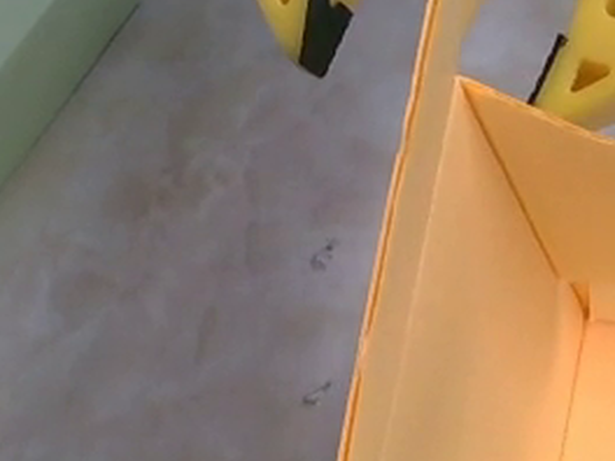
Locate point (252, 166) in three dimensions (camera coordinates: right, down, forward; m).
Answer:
(-0.021, -0.024, 0.356)

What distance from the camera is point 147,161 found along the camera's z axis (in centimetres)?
36.4

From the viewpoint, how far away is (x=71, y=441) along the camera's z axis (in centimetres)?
31.0

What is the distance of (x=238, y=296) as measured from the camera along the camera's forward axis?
329 mm

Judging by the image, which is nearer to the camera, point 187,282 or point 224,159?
point 187,282

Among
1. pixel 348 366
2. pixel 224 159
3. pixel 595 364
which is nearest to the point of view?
pixel 595 364

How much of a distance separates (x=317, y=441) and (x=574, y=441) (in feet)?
0.271

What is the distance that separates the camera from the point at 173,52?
0.390 m

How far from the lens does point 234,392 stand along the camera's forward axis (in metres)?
0.311

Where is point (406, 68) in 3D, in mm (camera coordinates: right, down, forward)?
(40, -64, 370)

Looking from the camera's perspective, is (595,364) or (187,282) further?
(187,282)

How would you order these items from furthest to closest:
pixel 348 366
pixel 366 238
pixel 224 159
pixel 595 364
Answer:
pixel 224 159 > pixel 366 238 > pixel 348 366 > pixel 595 364

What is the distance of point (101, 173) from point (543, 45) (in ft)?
0.598

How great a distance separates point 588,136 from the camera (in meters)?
0.150

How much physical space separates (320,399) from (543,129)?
175 mm

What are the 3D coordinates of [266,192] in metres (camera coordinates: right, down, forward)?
(-0.015, -0.014, 0.349)

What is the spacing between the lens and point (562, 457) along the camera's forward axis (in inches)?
10.34

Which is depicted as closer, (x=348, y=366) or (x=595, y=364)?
(x=595, y=364)

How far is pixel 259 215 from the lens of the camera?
1.132ft

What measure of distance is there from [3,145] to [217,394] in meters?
0.134

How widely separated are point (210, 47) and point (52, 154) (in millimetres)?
79

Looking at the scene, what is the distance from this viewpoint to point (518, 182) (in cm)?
18.4

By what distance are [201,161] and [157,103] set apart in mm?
36
